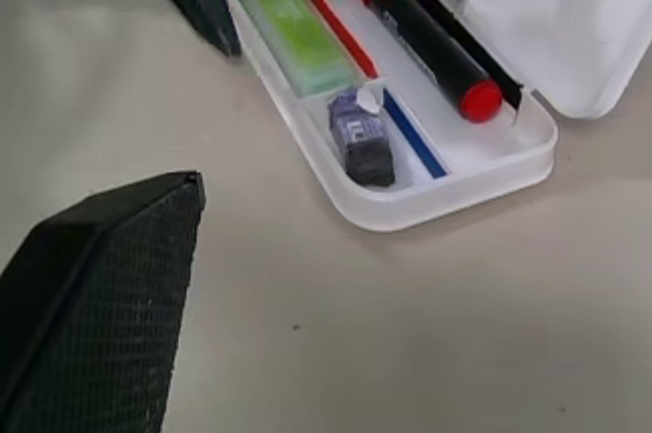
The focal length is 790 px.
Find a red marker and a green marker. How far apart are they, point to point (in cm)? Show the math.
Red marker: pixel (454, 71), depth ≈ 29.2 cm
Green marker: pixel (297, 39), depth ≈ 32.1 cm
Difference in the image plane ≈ 6.4 cm
Depth difference = 32.1 - 29.2 = 2.9 cm
Distance = √(difference in the image plane² + depth difference²) = √(6.4² + 2.9²) = 7.0 cm
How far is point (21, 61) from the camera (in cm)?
33.3
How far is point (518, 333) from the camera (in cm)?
22.8
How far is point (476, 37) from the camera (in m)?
0.337
